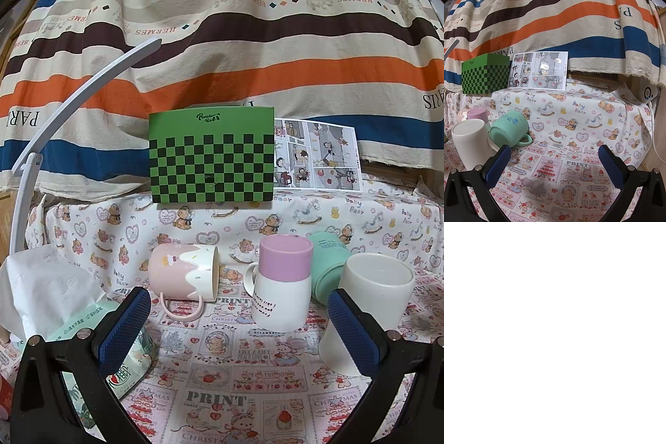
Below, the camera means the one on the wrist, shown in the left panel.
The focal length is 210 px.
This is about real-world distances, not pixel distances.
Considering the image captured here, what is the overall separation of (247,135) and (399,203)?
31.6 centimetres

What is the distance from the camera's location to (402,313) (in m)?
0.12

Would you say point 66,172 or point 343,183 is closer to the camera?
point 66,172

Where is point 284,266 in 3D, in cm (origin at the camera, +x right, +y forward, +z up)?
(6.6, 21.3, -4.7)

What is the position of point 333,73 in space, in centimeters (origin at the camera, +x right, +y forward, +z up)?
(24.2, 33.5, 34.0)

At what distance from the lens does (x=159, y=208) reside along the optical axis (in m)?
0.32

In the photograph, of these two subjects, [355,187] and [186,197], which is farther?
[355,187]

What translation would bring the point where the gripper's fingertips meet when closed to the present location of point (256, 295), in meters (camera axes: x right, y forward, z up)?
(0.033, 0.112, -0.051)

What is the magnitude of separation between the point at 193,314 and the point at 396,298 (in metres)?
0.23

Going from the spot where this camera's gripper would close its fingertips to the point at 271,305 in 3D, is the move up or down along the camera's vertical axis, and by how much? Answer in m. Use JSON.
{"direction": "down", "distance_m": 0.057}

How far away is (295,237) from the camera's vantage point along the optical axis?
0.25 meters

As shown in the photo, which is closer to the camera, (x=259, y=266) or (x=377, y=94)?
(x=259, y=266)

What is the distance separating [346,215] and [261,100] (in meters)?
0.29

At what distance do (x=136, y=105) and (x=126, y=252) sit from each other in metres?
0.27

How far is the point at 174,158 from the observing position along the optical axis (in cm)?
27.8

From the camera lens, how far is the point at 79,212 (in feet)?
1.11

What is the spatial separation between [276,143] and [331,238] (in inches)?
8.70

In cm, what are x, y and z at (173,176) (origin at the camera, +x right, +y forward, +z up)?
(-6.9, 28.7, 6.4)

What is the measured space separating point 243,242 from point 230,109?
0.20 meters

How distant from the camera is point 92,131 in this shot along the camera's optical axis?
30.1cm

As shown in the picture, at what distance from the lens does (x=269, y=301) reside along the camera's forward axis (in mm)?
227

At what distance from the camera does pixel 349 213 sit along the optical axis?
0.30 metres

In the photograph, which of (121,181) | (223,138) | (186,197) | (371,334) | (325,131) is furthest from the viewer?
(325,131)

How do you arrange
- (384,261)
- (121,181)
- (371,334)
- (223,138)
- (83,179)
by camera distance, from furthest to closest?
(121,181)
(83,179)
(223,138)
(384,261)
(371,334)

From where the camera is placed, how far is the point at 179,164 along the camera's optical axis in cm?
28.1

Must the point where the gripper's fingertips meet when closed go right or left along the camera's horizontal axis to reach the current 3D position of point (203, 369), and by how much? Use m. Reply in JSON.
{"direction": "left", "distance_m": 0.030}

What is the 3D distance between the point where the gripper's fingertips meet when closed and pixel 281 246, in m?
0.11
